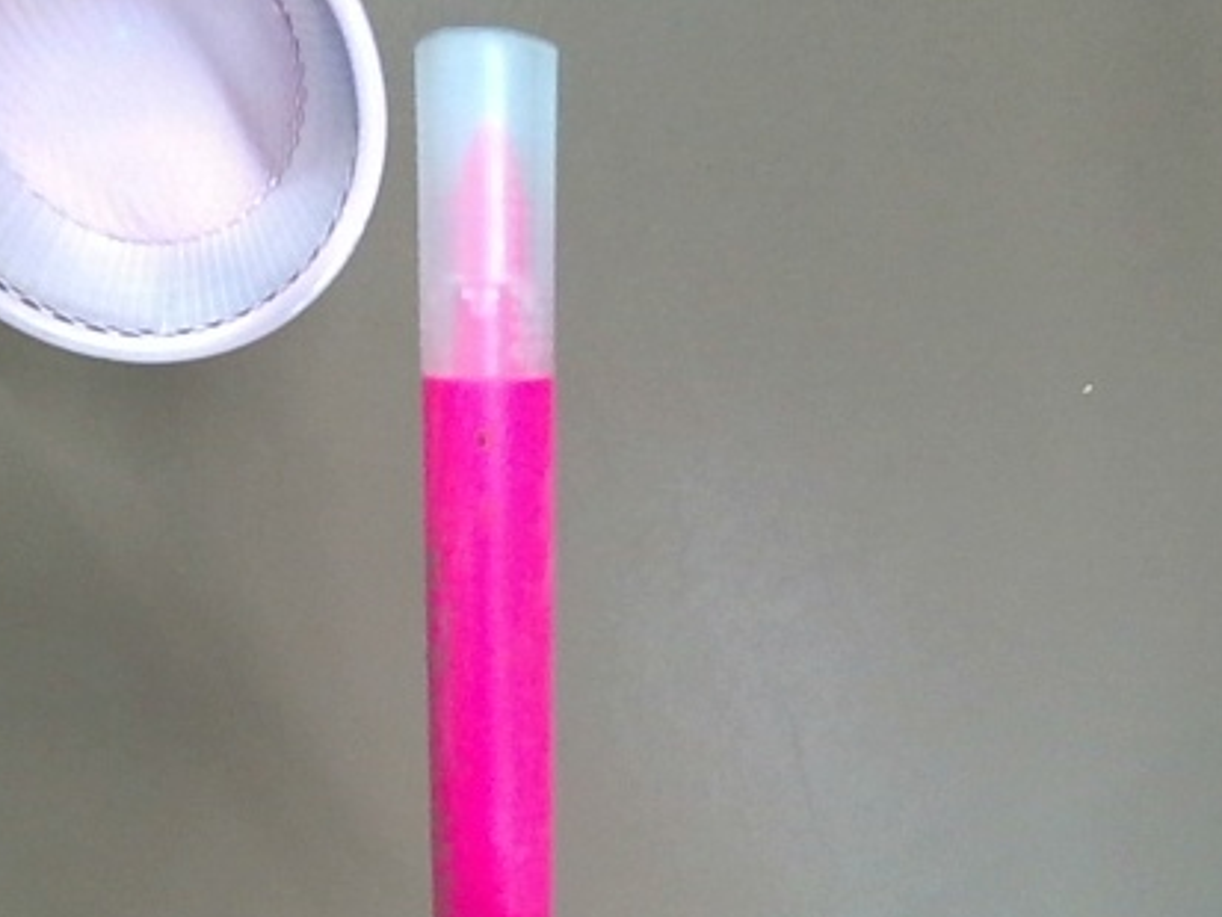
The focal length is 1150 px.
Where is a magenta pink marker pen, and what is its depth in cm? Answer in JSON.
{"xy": [486, 81], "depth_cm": 12.4}
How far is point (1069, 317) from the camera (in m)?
0.404
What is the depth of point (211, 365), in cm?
31.8
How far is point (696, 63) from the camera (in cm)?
32.3
